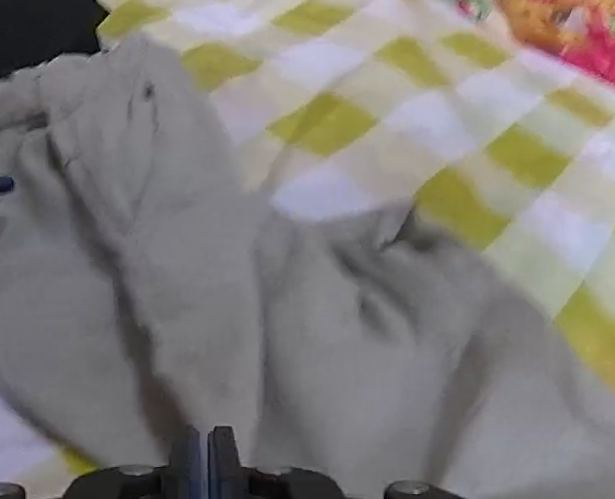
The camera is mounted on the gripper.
closest between the grey pants near [172, 265] and pixel [8, 144]:
the grey pants near [172, 265]
pixel [492, 238] depth value:
34.7cm
pixel [590, 8] z distance from camera:
60.0cm
pixel [482, 307] depth value:
31.3cm
estimated depth of pixel [558, 480]:
25.9cm
pixel [439, 240] vs pixel [360, 339] farther:
pixel [439, 240]
spatial distance the grey pants near [172, 265] to pixel [590, 8]:
56.3cm
